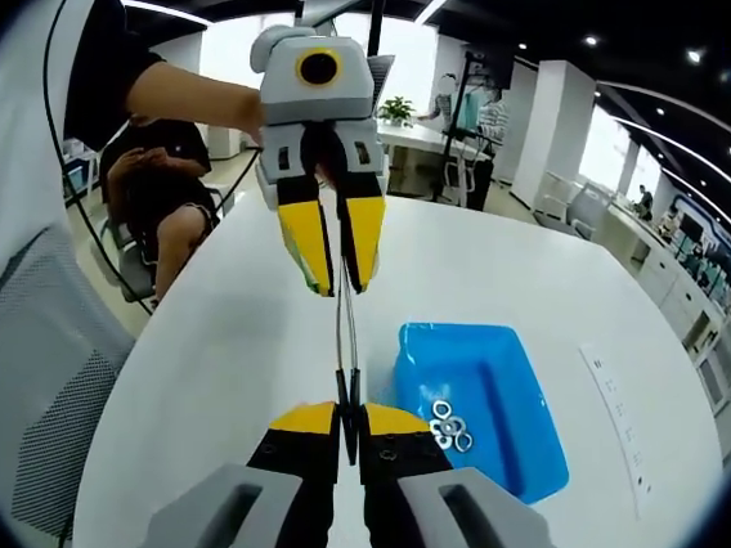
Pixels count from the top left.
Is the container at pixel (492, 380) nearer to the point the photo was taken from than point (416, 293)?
Yes
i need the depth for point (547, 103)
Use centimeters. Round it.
269
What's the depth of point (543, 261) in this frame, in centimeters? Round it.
50
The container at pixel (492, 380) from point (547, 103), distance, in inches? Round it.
172
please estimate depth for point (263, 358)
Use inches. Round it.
9
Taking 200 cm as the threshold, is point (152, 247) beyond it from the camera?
No
